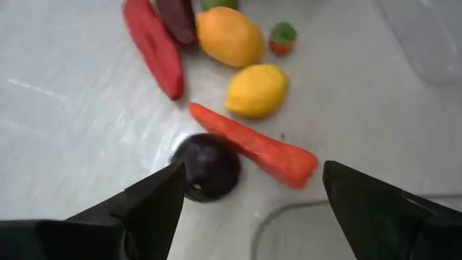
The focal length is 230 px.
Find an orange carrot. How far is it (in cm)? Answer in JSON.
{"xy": [289, 162], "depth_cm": 24.0}
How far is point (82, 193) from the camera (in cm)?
25.5
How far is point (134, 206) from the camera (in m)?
0.064
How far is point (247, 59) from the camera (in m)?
0.262
